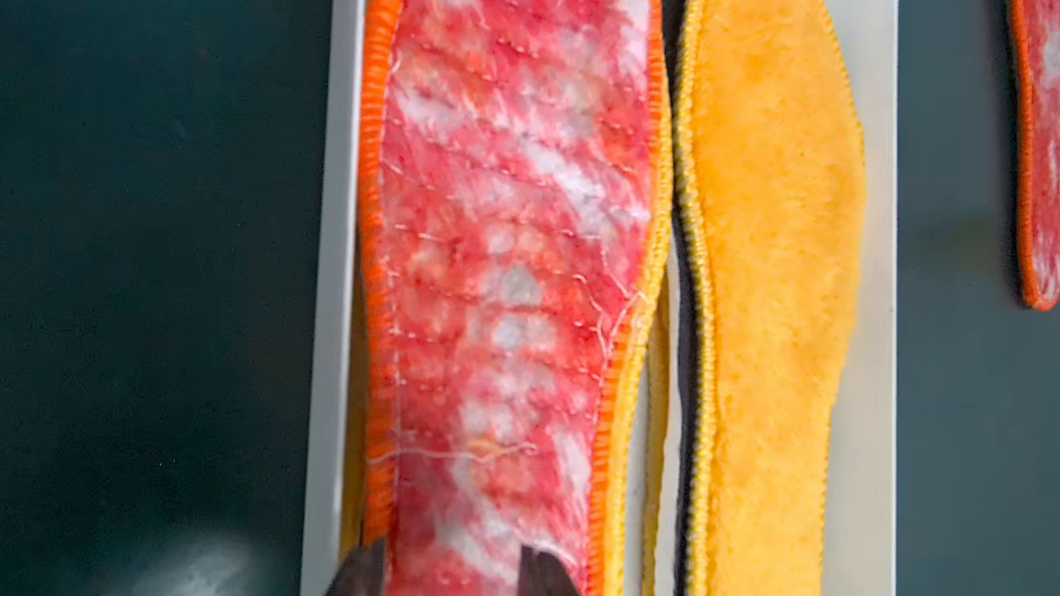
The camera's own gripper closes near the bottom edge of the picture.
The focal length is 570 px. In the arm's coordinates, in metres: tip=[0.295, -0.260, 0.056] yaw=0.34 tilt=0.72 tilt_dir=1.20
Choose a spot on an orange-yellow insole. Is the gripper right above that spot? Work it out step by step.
Orange-yellow insole: at (770, 298)
Where the gripper would land: (422, 554)
Offset right in the image ~ 0.112 m
Offset up in the image ~ 0.045 m
Image right, in the arm's axes = (cos(yaw), sin(yaw)) = (cos(0.34), sin(0.34)) = (0.943, 0.333)
Image up, in the arm's axes = (-sin(yaw), cos(yaw)) = (-0.333, 0.943)
Move = offset right * image right + offset up * image up = 0.112 * (0.943, 0.333) + 0.045 * (-0.333, 0.943) = (0.091, 0.080) m
Target = tip + move = (0.295, -0.260) + (0.091, 0.080) = (0.386, -0.180) m
Distance to move = sqrt(0.091**2 + 0.080**2) = 0.121 m
Lined up (within 0.02 m)? 0.121 >= 0.02, so no
